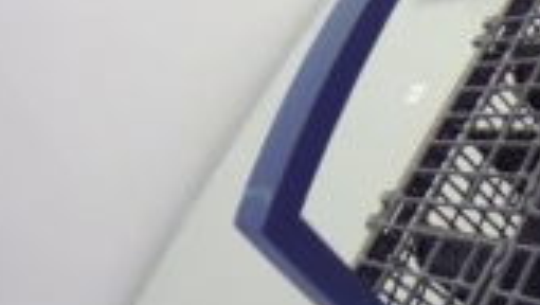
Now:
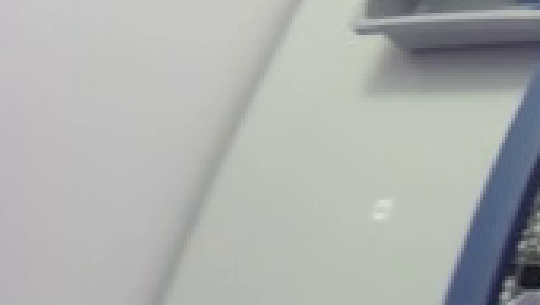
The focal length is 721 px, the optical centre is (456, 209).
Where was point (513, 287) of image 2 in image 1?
[508, 58]
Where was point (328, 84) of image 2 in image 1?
hidden
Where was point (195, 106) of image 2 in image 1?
[252, 21]
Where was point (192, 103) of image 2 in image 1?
[249, 18]
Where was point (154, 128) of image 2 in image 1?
[208, 35]
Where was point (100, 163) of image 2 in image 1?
[150, 58]
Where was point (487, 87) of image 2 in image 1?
out of view
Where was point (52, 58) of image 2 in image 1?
out of view
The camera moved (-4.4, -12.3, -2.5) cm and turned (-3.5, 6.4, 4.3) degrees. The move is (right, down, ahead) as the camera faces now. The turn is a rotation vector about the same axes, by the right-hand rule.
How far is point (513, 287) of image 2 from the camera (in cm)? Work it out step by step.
In image 1: (508, 58)
Lens distortion: small
Without the rotation = (508, 58) rotated by (3.5, -6.4, -4.3) degrees = (414, 11)
Shift in y = 11 - 287 = -276 px
Pixels from centre = 11 - 209 = -198 px
Depth = (focal length · move down - pixels from centre · move ahead) / shift = (721 · (-12.3) - (-198) · (-2.5)) / (-276) = (-8868.3 - 495) / (-276) = -9363.3 / (-276) = 33.9 cm
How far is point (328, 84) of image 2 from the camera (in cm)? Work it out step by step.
In image 1: hidden, so can't triangulate
Depth ≈ 71.8 cm
